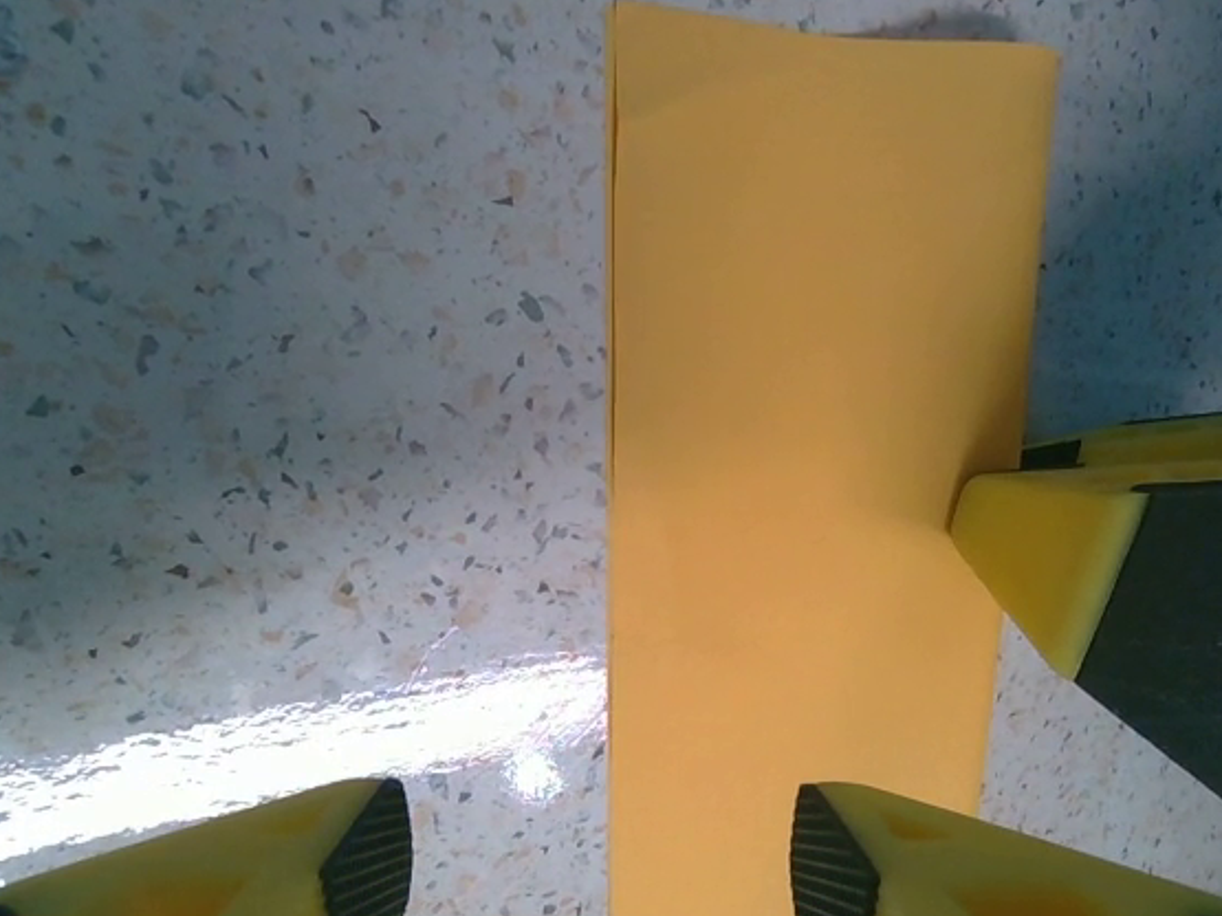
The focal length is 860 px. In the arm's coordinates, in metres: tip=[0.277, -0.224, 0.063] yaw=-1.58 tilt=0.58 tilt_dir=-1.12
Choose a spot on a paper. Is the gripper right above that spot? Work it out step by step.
Paper: at (824, 210)
Where the gripper would land: (435, 657)
Offset right in the picture ≈ 0.075 m
Offset up in the picture ≈ 0.072 m
Picture right, in the arm's axes = (cos(yaw), sin(yaw)) = (cos(-1.58), sin(-1.58)) = (-0.009, -1.000)
Picture up, in the arm's axes = (-sin(yaw), cos(yaw)) = (1.000, -0.009)
Move = offset right · picture right + offset up · picture up = 0.075 · (-0.009, -1.000) + 0.072 · (1.000, -0.009) = (0.071, -0.076) m
New position = tip + move = (0.277, -0.224) + (0.071, -0.076) = (0.348, -0.300) m
Length of the move = √(0.071² + (-0.076)²) = 0.104 m
Lined up (within 0.02 m)? 0.104 ≥ 0.02, so no
